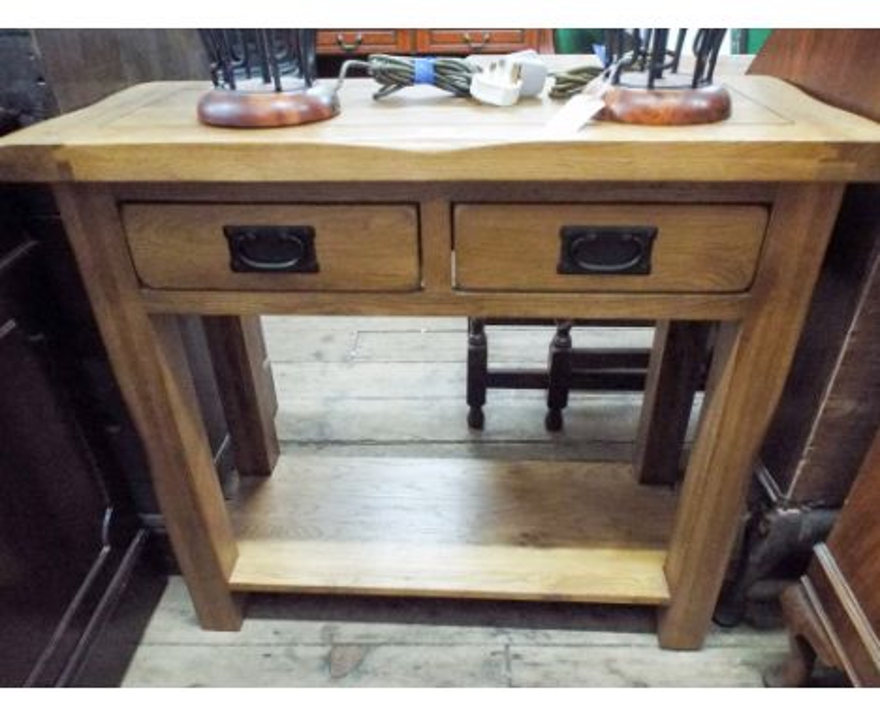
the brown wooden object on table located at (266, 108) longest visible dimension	154 millimeters
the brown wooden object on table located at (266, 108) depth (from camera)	1040 millimeters
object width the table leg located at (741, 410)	76 millimeters
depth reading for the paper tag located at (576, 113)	1034 millimeters
